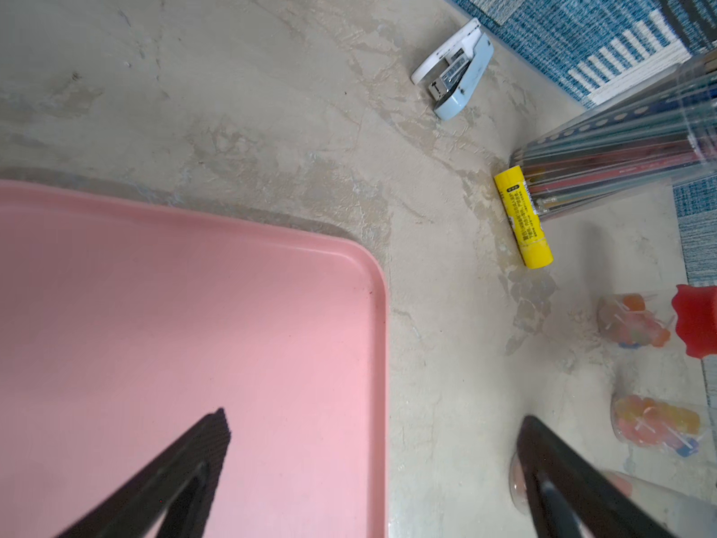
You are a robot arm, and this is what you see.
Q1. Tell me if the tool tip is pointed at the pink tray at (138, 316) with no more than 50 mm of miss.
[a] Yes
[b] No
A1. b

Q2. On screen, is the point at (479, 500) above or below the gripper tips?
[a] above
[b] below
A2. b

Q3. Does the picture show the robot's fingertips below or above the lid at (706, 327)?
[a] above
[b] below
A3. b

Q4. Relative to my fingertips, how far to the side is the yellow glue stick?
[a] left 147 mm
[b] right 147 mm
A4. b

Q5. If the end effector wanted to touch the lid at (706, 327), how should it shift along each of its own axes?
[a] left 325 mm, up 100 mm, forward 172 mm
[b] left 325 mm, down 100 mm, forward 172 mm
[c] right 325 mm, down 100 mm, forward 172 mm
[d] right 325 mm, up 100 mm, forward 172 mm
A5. c

